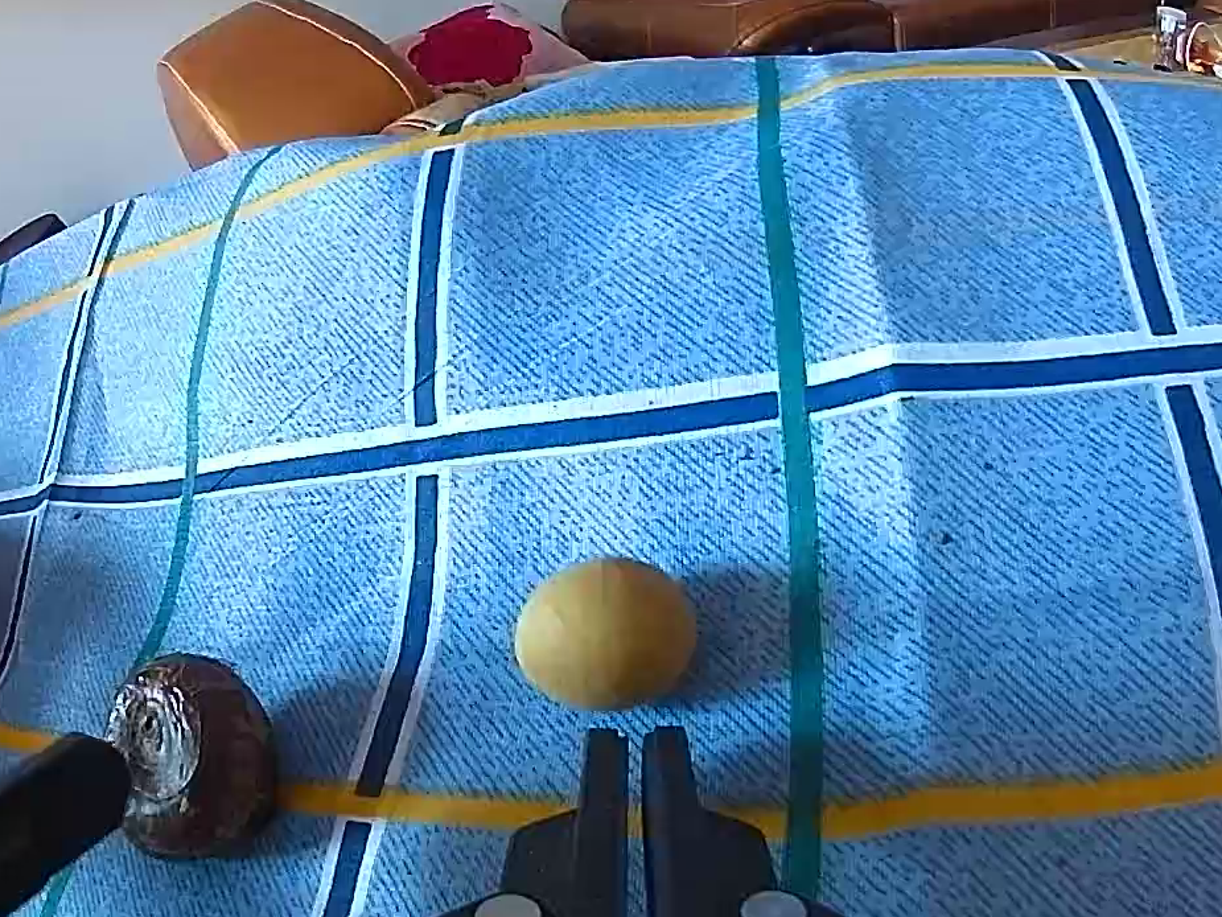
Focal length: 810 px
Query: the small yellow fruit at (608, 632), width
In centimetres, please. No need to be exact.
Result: 3
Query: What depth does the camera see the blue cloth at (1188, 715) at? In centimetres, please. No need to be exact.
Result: 10
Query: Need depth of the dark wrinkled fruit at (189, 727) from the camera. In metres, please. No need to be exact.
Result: 0.13
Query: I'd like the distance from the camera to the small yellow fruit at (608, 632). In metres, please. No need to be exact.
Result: 0.12
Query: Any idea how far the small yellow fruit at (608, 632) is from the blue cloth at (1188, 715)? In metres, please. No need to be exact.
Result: 0.09
